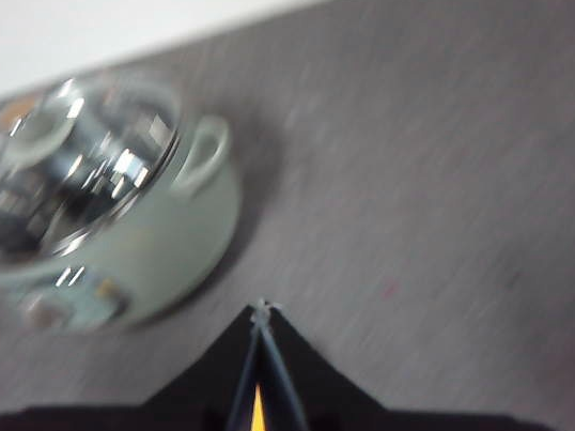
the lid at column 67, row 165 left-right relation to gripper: left
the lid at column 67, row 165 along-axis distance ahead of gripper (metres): 0.368
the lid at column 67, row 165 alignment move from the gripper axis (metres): left 0.201, down 0.051
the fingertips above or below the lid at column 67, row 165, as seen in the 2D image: below
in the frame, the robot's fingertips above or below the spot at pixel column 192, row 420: above
